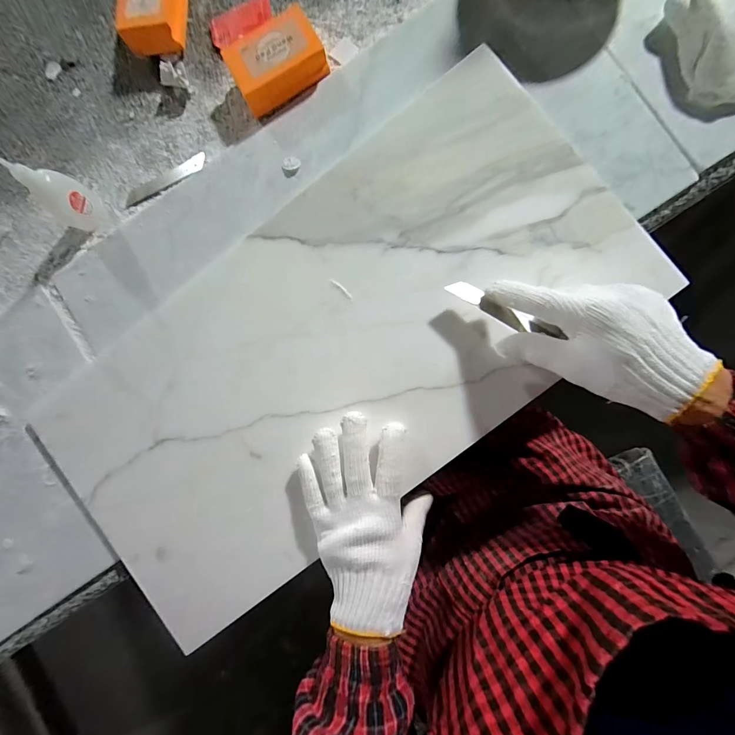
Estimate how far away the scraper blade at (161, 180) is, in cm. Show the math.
Opposite edges: (125, 202), (205, 159)
Actual size ~ 10.1 cm
Size in pixels = sqrt((205 - 125)**2 + (202 - 159)**2) = 91 px
Focal length ~ 340 px
Distance = focal length * actual size / size in pixels = 340 * 10.1 / 91 = 37.7 cm
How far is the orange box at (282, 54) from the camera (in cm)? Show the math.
Opposite edges: (237, 88), (318, 36)
Actual size ~ 9.8 cm
Size in pixels = sqrt((318 - 237)**2 + (88 - 36)**2) = 96 px
Distance = focal length * actual size / size in pixels = 340 * 9.8 / 96 = 34.7 cm
